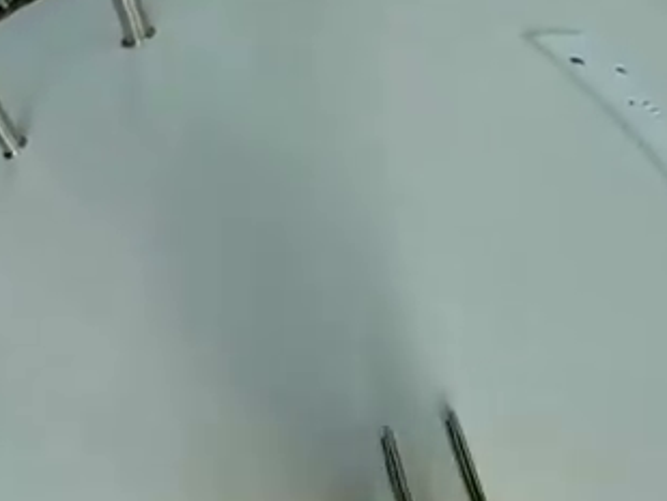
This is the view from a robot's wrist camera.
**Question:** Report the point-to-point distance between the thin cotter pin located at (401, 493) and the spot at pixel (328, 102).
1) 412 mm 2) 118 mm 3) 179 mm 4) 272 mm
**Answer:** 3

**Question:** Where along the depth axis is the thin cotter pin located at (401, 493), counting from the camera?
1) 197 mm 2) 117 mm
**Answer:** 2

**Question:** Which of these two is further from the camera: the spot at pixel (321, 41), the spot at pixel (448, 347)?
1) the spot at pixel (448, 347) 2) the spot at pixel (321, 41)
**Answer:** 2

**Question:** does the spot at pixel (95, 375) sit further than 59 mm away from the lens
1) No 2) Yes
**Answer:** 2

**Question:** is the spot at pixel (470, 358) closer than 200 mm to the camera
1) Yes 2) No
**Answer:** 1

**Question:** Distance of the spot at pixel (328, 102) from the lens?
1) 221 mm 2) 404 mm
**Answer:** 1

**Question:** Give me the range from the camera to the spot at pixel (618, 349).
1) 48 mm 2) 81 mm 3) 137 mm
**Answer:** 3

